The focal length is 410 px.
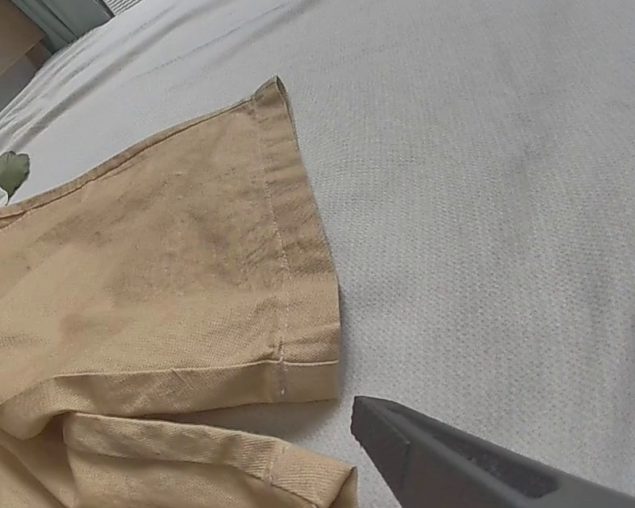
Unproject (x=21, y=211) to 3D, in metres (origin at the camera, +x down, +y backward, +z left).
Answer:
(-0.039, -0.357, 0.308)

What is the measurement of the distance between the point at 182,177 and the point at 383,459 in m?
0.23

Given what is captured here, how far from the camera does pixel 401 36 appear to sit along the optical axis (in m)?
0.27

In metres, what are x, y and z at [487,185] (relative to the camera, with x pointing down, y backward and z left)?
(-0.026, -0.174, -0.071)

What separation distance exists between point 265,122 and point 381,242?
0.14 m

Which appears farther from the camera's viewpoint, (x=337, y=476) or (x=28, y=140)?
(x=28, y=140)

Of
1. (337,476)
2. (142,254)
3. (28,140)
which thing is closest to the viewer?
(337,476)

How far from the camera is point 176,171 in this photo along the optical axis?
27.6 centimetres

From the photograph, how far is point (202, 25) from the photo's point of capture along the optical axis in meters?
0.49

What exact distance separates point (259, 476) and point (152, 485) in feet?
0.13

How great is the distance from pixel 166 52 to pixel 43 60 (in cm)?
107.4

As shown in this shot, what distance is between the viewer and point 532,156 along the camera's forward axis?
0.568ft

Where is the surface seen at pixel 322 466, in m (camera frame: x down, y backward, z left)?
(0.054, -0.104, -0.004)

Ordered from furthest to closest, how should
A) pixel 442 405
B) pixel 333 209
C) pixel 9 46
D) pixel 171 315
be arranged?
pixel 9 46
pixel 333 209
pixel 171 315
pixel 442 405

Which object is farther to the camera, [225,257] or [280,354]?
[225,257]

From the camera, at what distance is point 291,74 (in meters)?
0.30

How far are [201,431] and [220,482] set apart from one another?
17 mm

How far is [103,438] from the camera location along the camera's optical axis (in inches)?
4.98

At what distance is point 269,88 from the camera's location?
28.7 cm

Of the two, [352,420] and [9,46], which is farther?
[9,46]

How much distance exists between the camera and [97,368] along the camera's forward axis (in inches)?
5.47

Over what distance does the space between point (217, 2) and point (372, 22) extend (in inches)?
13.96

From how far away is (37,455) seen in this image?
13.9cm
